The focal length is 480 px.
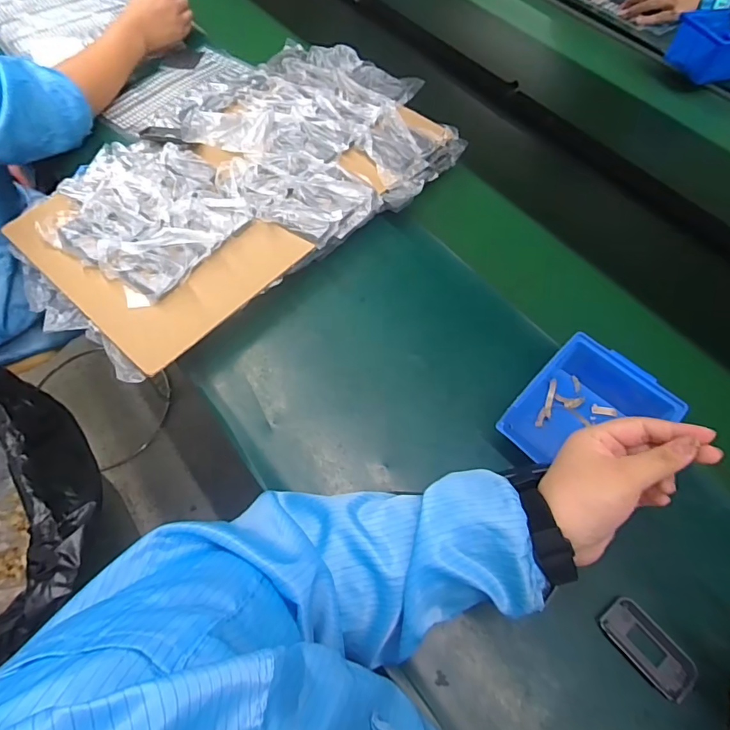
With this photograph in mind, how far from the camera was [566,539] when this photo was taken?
0.338 metres

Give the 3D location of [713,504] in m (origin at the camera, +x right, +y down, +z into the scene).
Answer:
(0.340, 0.136, 0.470)

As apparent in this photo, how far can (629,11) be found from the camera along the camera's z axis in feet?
3.122

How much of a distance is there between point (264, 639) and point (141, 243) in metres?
0.452

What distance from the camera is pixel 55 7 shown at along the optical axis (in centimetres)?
83.6

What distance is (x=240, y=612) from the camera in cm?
28.4

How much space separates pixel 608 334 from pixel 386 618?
43.6 centimetres

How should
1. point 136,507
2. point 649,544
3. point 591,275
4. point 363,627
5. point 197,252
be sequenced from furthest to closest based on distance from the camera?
point 136,507 > point 591,275 > point 197,252 > point 649,544 > point 363,627

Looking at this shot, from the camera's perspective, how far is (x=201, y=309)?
52.4cm

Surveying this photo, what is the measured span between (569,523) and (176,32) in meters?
0.930

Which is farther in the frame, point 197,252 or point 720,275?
point 720,275

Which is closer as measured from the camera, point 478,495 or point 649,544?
point 478,495

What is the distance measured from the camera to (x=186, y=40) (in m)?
0.839

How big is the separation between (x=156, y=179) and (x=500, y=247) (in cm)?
45.4

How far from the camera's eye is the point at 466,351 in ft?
1.808

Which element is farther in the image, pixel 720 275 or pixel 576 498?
pixel 720 275

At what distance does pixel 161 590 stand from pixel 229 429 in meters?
0.240

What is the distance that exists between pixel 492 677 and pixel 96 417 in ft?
3.956

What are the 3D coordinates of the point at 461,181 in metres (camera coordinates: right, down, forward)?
(0.141, -0.269, 0.702)

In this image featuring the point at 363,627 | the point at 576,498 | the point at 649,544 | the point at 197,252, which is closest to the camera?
the point at 576,498

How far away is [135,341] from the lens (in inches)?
20.03

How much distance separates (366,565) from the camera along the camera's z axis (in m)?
0.363

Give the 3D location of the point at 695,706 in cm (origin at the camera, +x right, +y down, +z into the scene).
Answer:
(26.2, 27.2, 38.2)
